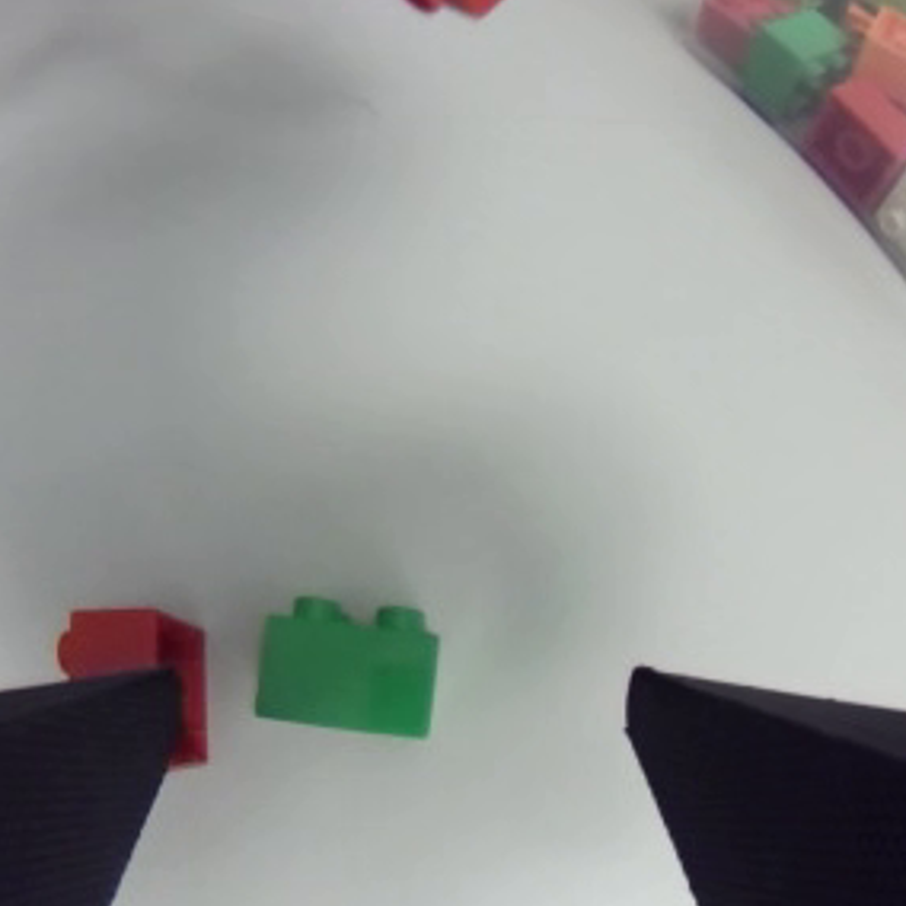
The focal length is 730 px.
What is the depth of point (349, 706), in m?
0.124
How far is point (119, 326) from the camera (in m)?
0.185
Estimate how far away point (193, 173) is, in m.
0.201
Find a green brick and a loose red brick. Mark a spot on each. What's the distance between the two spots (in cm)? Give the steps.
Green brick: at (349, 665), depth: about 12.6 cm
Loose red brick: at (132, 646), depth: about 12.8 cm
Gap in the image plane: about 4.2 cm
Depth gap = 12.8 - 12.6 = 0.2 cm
Total distance = sqrt(gap in the image plane^2 + depth gap^2) = sqrt(4.2^2 + 0.2^2) = 4.2 cm
